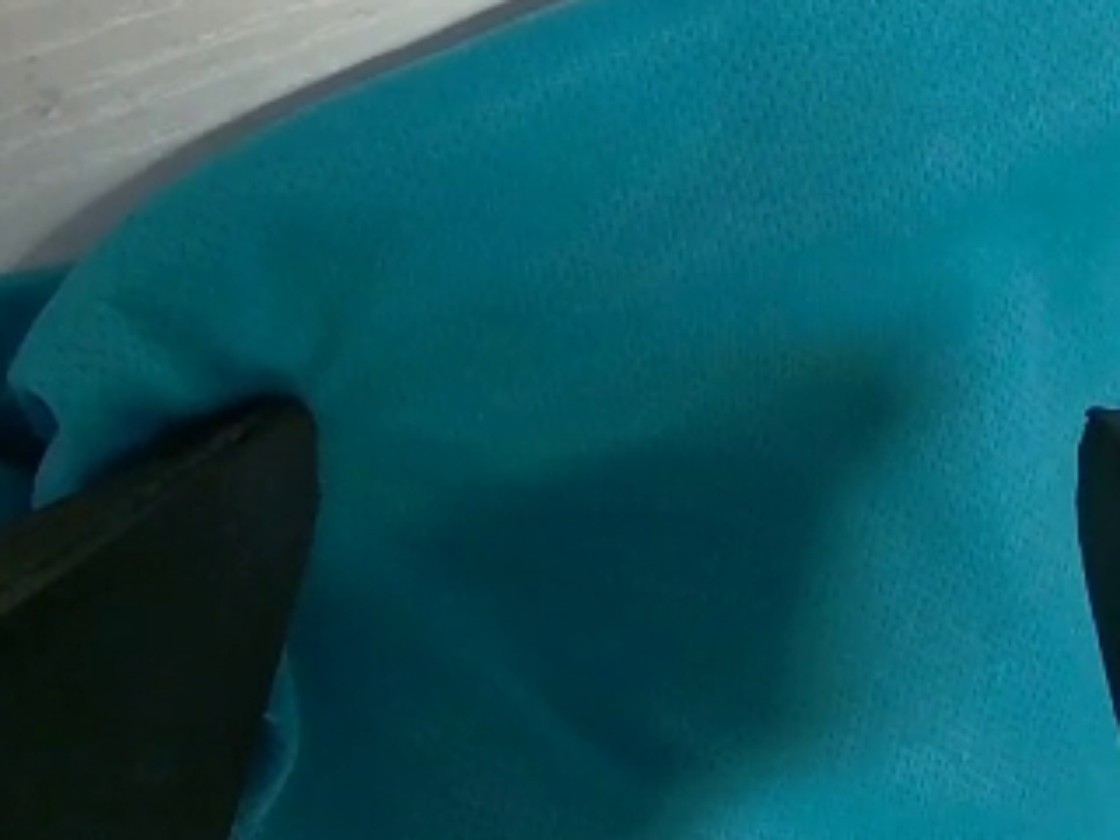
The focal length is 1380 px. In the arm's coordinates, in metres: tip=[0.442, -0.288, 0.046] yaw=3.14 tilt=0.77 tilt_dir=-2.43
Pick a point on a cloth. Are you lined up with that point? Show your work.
Cloth: pixel (698, 306)
Spot straight below the gripper: (613, 382)
Gap right in the image ≈ 0.010 m
Gap up in the image ≈ 0.008 m
Image right, in the arm's axes = (cos(yaw), sin(yaw)) = (cos(3.14), sin(3.14)) = (-1.000, 0.002)
Image up, in the arm's axes = (-sin(yaw), cos(yaw)) = (-0.002, -1.000)
Move = gap right × image right + gap up × image up = 0.010 × (-1.000, 0.002) + 0.008 × (-0.002, -1.000) = (-0.010, -0.008) m
Target = tip + move = (0.442, -0.288) + (-0.010, -0.008) = (0.432, -0.296) m
Length of the move = √((-0.010)² + (-0.008)²) = 0.013 m
Lined up (within 0.02 m)? 0.013 < 0.02, so yes
